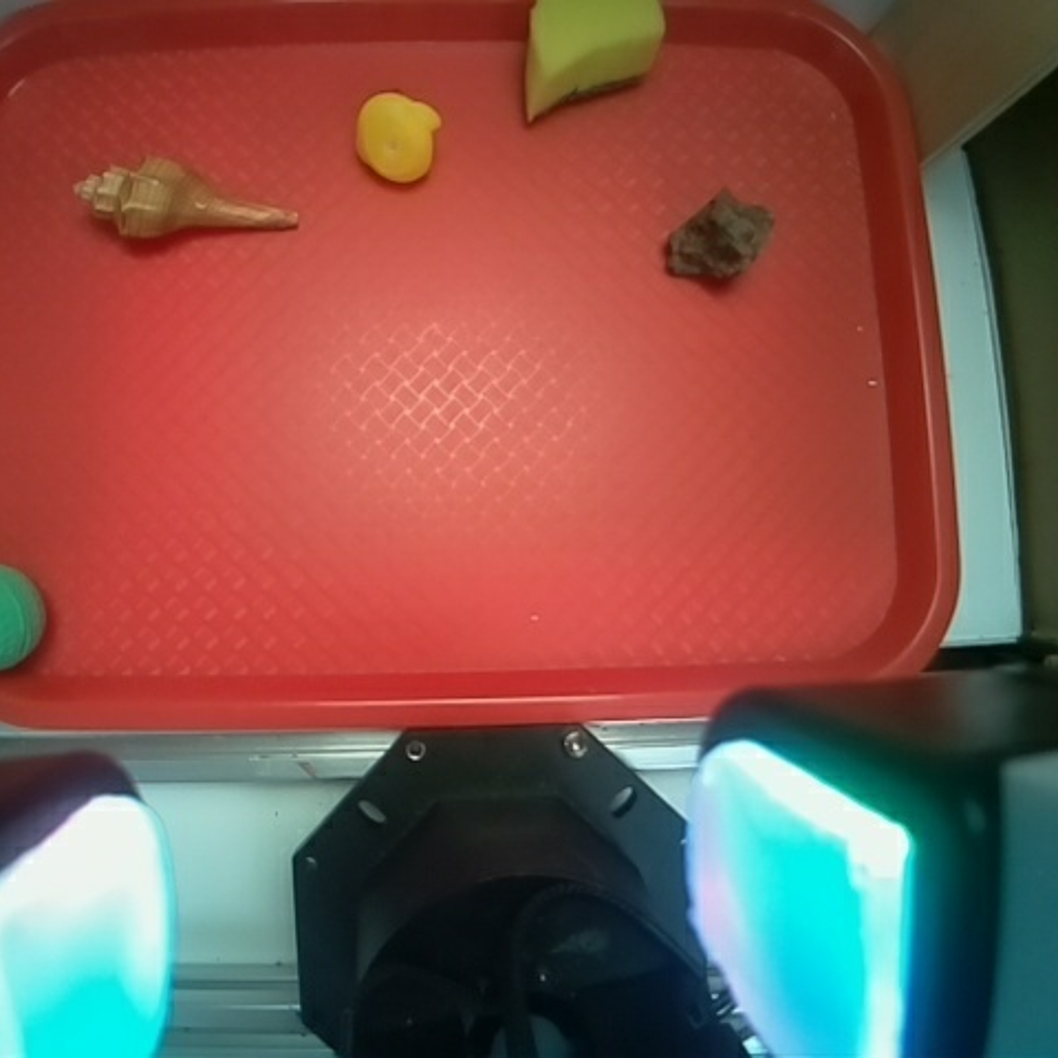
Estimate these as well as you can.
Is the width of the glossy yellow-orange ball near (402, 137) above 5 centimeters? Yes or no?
no

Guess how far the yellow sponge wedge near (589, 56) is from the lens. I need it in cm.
27.9

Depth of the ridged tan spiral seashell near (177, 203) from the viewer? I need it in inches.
11.1

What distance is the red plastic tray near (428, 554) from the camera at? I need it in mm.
292

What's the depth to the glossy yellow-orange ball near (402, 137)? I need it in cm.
28.2

